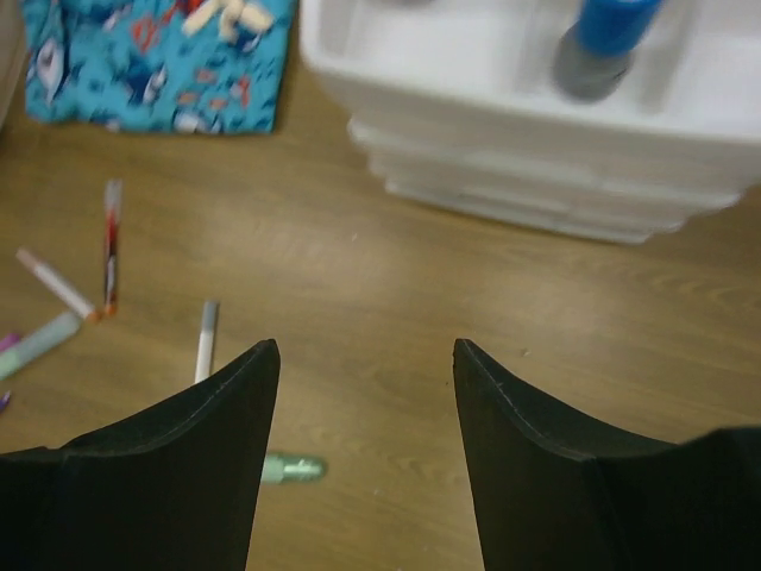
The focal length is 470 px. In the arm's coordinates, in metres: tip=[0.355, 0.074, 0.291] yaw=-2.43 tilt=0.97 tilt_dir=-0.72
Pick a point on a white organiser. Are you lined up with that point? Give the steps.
White organiser: at (469, 130)
Going straight down, the gripper lands at: (441, 335)
Gap right in the image ≈ 0.033 m
Gap up in the image ≈ 0.107 m
Image right, in the arm's axes = (cos(yaw), sin(yaw)) = (cos(-2.43), sin(-2.43)) = (-0.757, -0.653)
Image up, in the arm's axes = (-sin(yaw), cos(yaw)) = (0.653, -0.757)
Move = gap right × image right + gap up × image up = 0.033 × (-0.757, -0.653) + 0.107 × (0.653, -0.757) = (0.045, -0.103) m
Goal = tip + move = (0.355, 0.074) + (0.045, -0.103) = (0.400, -0.029) m
Length of the move = √(0.045² + (-0.103)²) = 0.112 m
Lined up (within 0.02 m)? 0.112 ≥ 0.02, so no
